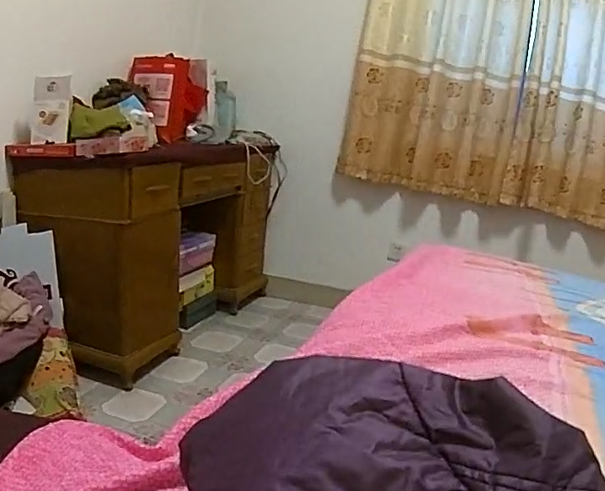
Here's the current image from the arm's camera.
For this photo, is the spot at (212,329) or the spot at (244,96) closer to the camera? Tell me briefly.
The spot at (212,329), by the look of it.
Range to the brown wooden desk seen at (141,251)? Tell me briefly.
Roughly 1.5 metres.
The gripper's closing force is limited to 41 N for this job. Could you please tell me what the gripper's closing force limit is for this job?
The gripper's closing force limit is 41 N.
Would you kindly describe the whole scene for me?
This is a bedroom with a tiled floor, pale walls and a patterned curtain drawn across a window. A brown wooden desk stands against the wall with bags, boxes and other items piled on top and more boxes stored underneath. In the foreground, a dark purple piece of fabric or clothing lies on a bed with a mostly pink cover.
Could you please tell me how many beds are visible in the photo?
There is one bed visible in the photo.
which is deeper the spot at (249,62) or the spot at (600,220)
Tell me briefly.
Farther: the spot at (249,62)
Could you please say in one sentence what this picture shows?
The picture shows a lived-in bedroom with a pink-covered bed, a cluttered wooden desk and a curtained window.
